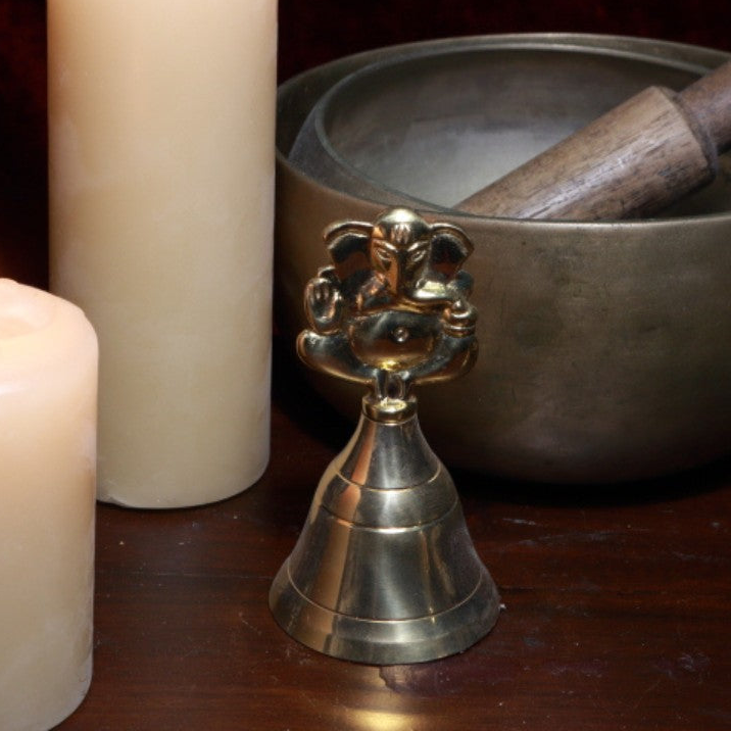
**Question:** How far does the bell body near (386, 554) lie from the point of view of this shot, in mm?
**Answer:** I'd estimate 776 millimetres.

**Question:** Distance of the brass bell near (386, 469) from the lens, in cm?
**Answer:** Looks like 77.6 centimetres.

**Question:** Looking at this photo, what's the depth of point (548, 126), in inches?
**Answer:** About 39.1 inches.

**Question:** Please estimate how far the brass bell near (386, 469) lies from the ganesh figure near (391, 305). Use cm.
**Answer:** About 4.6 centimetres, straight-line.

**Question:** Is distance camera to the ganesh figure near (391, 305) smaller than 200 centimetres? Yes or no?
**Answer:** Yes

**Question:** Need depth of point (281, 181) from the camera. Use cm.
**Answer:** About 86.7 centimetres from the camera.

